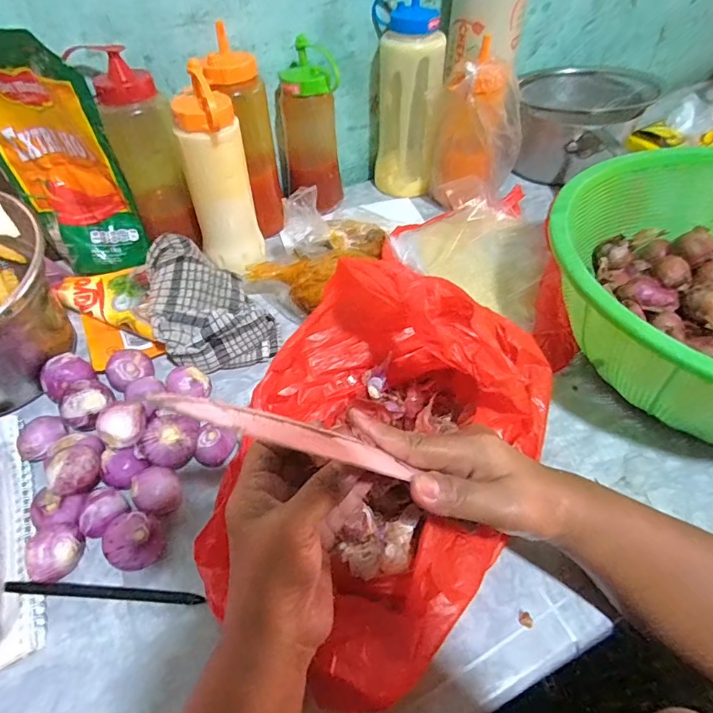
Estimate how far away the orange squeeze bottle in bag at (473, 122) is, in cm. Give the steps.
Edge pixels: (487, 34), (451, 209)
Real size ≈ 23.5 cm
Size in pixels = √((487 - 451)² + (209 - 34)²) = 179 px
Focal length ≈ 470 px
Depth = focal length × real size / size in pixels = 470 × 23.5 / 179 = 61.7 cm
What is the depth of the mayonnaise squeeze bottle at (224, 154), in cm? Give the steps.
Edge pixels: (190, 61), (243, 275)
Real size ≈ 24.2 cm
Size in pixels = √((243 - 190)² + (275 - 61)²) = 220 px
Depth = focal length × real size / size in pixels = 470 × 24.2 / 220 = 51.7 cm
